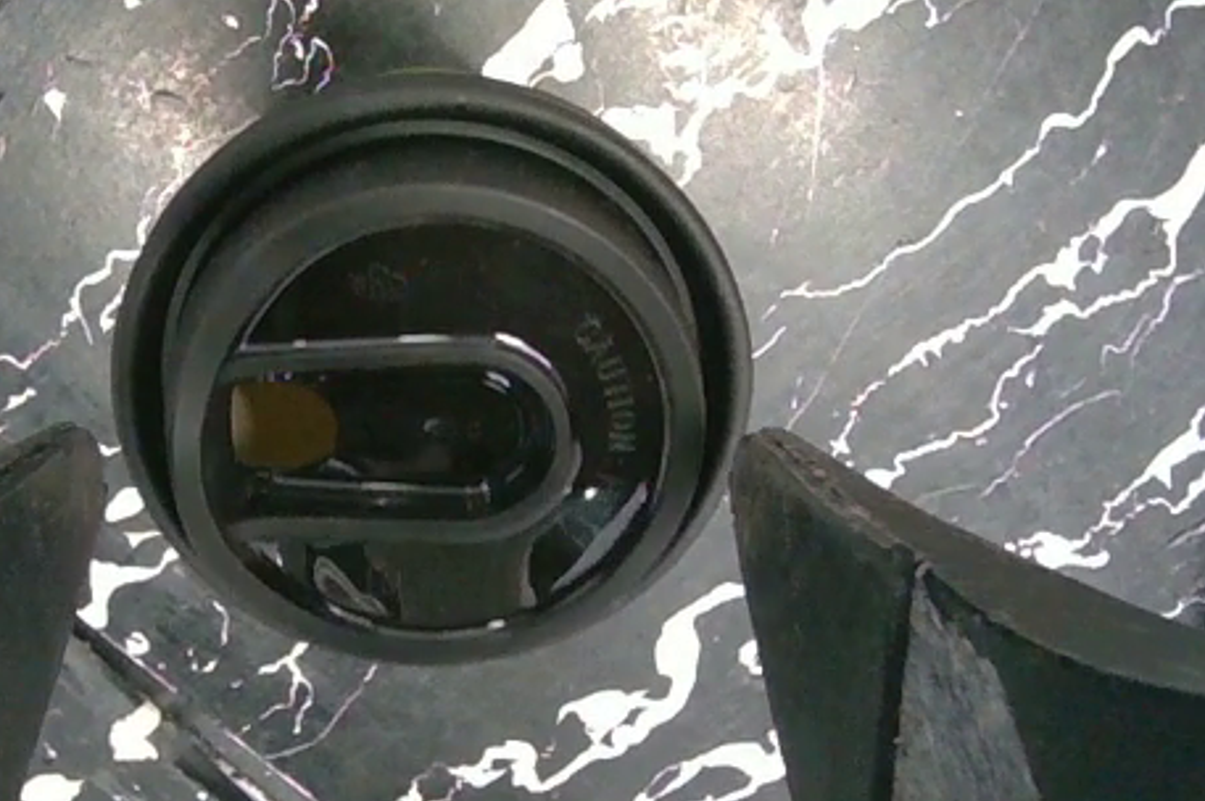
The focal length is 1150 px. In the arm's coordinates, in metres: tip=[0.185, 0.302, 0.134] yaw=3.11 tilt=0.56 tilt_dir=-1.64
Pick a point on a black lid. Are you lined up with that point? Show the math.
Black lid: pixel (431, 322)
Where the gripper would land: (408, 440)
Error right in the image ≈ 0.002 m
Error up in the image ≈ 0.017 m
Image right, in the arm's axes = (cos(yaw), sin(yaw)) = (cos(3.11), sin(3.11)) = (-1.000, 0.032)
Image up, in the arm's axes = (-sin(yaw), cos(yaw)) = (-0.032, -1.000)
Move = error right * image right + error up * image up = 0.002 * (-1.000, 0.032) + 0.017 * (-0.032, -1.000) = (-0.003, -0.017) m
Goal = tip + move = (0.185, 0.302) + (-0.003, -0.017) = (0.182, 0.285) m
Length of the move = sqrt((-0.003)^2 + (-0.017)^2) = 0.017 m
Lined up (within 0.02 m)? 0.017 < 0.02, so yes
